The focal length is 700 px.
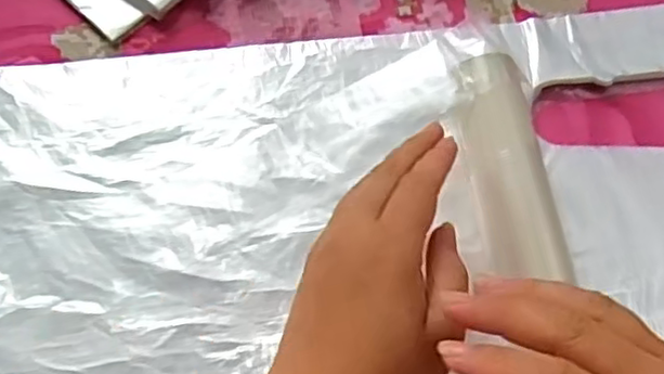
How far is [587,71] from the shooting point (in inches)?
16.39

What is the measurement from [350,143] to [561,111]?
0.436ft

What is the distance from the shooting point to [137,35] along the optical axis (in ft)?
1.409

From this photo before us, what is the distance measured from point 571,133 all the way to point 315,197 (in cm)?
15.7

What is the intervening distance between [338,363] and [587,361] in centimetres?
9.0

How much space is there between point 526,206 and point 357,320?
0.130m

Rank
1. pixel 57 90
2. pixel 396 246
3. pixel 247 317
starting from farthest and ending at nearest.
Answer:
pixel 57 90, pixel 247 317, pixel 396 246

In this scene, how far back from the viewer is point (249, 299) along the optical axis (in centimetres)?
36.5

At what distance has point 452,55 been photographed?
38.0 cm

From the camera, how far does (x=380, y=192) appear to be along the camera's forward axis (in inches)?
11.69

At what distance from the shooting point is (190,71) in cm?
41.4

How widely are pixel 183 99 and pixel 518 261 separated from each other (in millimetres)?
208

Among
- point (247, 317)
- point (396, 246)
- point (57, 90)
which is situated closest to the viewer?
point (396, 246)

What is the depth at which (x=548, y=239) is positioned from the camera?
0.348m

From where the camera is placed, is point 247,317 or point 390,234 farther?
point 247,317

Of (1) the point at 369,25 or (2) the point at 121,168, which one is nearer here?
(2) the point at 121,168

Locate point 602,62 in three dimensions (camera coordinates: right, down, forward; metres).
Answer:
(0.167, -0.077, 0.419)

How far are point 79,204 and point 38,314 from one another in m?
0.060

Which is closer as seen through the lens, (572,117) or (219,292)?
(219,292)

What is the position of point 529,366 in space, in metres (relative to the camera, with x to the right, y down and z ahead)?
(0.066, 0.059, 0.232)

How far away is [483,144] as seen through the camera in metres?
0.368

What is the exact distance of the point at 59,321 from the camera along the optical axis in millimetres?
357

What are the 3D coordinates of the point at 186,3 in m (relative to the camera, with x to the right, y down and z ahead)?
(-0.091, -0.115, 0.437)
